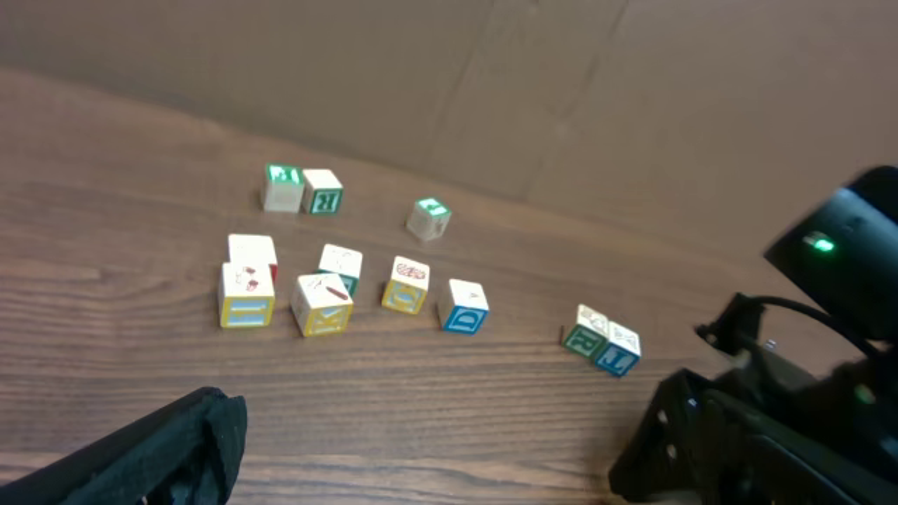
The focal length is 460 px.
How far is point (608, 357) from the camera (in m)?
0.401
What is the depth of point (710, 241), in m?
0.747
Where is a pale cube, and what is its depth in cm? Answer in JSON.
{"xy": [463, 307], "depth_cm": 35.8}
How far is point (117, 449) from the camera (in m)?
0.066
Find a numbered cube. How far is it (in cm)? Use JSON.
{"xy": [319, 300], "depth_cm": 30.2}
